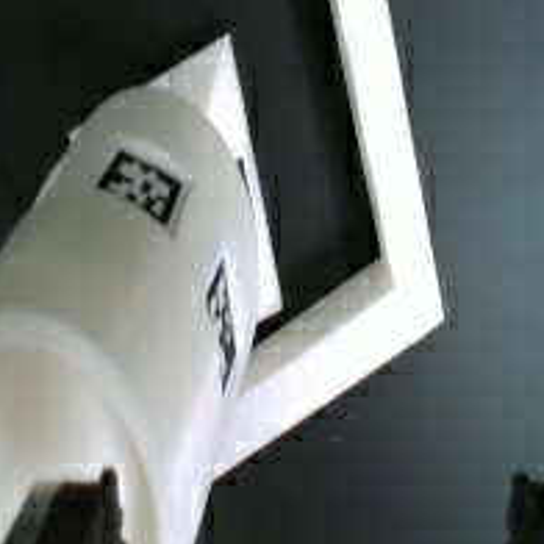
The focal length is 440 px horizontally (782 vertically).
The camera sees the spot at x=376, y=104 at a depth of 7.9 inches.
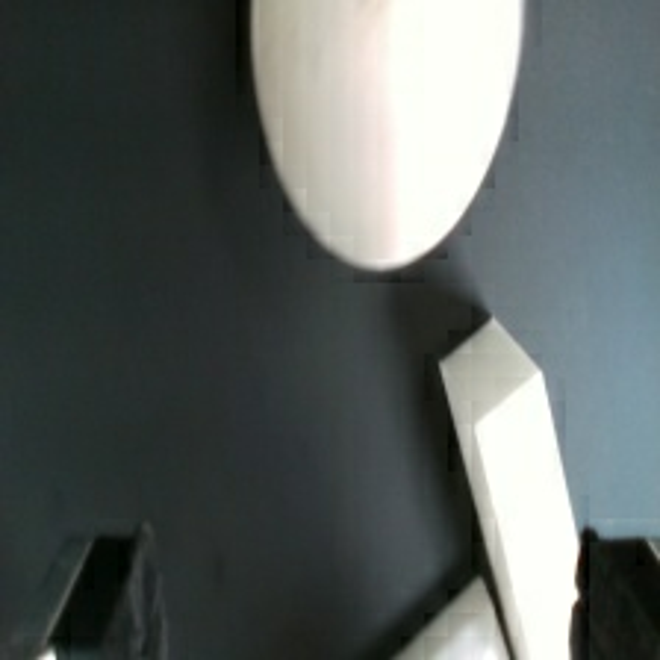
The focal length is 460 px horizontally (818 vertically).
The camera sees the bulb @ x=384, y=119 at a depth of 3.6 inches.
